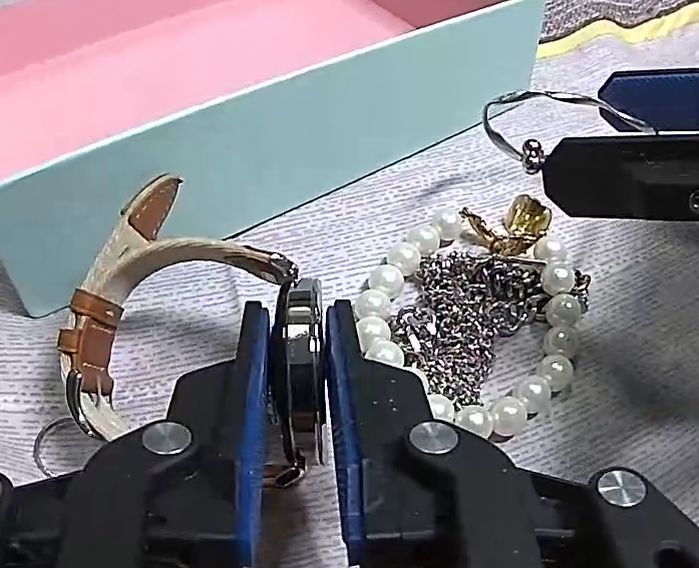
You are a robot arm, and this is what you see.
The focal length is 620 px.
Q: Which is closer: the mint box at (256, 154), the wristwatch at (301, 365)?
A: The wristwatch
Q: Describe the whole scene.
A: Two grippers are handling jewellery and accessories over a pale, patterned cloth. One holds a watch with a tan and brown strap, and the other holds a thin silver bangle. A pearl bracelet and a tangled silver chain lie on the cloth, beside an open box that is mint outside and pink inside.
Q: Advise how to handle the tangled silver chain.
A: Lift it gently and avoid pulling on the tangles.
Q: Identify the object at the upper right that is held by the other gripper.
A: It is a thin, silver-coloured bangle with small round beads.
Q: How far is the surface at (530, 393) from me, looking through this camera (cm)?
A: 14.9 cm
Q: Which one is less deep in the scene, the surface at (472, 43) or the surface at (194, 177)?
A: The surface at (194, 177)
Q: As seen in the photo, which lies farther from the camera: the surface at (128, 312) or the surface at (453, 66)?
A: The surface at (453, 66)
